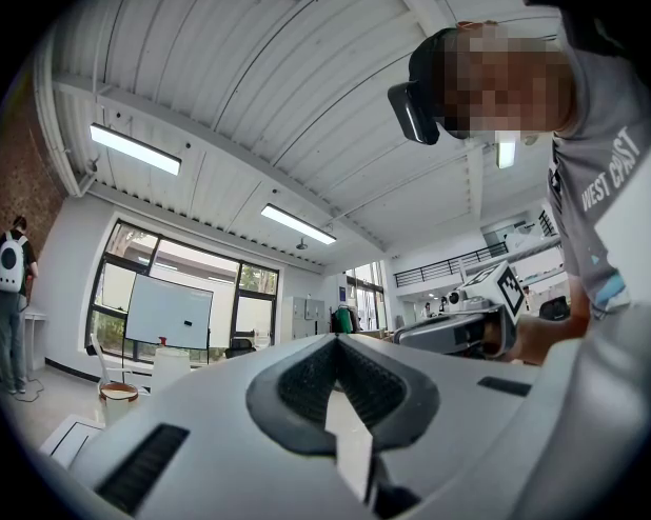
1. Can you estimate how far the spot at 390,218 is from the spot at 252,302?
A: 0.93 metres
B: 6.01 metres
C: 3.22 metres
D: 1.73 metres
C
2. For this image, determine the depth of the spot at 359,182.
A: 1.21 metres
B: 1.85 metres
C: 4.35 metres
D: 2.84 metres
B
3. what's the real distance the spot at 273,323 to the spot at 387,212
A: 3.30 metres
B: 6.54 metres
A
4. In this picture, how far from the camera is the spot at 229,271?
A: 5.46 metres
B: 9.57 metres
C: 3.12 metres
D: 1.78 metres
C
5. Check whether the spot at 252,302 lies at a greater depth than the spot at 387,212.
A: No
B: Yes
B
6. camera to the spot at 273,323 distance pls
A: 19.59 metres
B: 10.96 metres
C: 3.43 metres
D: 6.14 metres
C
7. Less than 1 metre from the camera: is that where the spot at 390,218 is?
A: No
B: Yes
A
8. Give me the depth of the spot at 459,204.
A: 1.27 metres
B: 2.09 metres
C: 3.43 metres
B
